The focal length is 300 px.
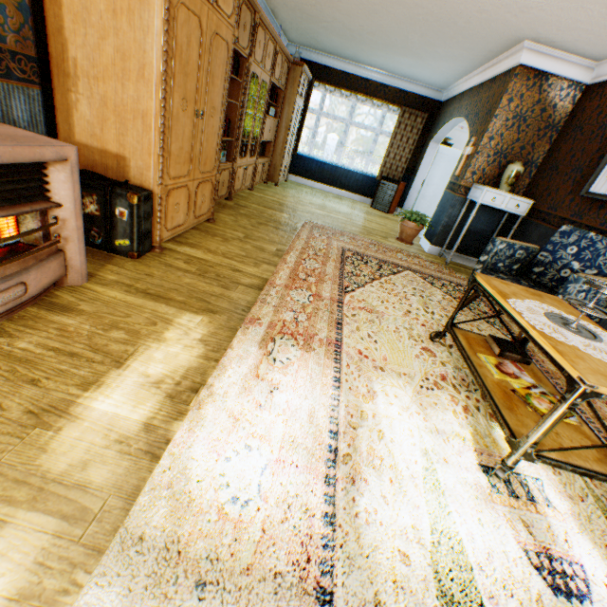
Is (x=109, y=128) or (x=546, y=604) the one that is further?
(x=109, y=128)

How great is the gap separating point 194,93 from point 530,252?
3808 millimetres

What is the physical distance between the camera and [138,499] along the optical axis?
1.11m

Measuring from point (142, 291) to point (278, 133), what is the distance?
632 centimetres

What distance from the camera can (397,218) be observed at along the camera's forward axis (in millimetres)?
8539

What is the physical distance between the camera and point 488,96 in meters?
5.17

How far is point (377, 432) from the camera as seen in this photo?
1651mm

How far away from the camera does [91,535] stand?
3.30 ft

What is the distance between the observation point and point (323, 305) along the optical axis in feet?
9.05

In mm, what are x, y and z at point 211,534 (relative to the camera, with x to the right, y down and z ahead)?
(-323, 806, 1059)

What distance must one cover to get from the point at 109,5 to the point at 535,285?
439 cm

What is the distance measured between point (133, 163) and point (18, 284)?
1.38m

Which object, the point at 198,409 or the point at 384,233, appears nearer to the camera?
the point at 198,409

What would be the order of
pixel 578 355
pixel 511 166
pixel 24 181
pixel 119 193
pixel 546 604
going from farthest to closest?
pixel 511 166 → pixel 119 193 → pixel 24 181 → pixel 578 355 → pixel 546 604

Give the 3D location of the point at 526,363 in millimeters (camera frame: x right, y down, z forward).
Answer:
(1696, 457, 2305)

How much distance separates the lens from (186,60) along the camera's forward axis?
2.45 meters

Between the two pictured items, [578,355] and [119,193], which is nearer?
[578,355]

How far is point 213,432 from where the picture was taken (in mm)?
1395

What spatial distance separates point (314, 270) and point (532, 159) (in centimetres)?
441

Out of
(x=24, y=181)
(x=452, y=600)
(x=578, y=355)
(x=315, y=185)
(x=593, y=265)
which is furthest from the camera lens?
(x=315, y=185)

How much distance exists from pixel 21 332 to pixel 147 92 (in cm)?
189

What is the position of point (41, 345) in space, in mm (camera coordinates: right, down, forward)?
(-1387, 223, 1605)

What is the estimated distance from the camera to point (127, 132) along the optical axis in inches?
95.3
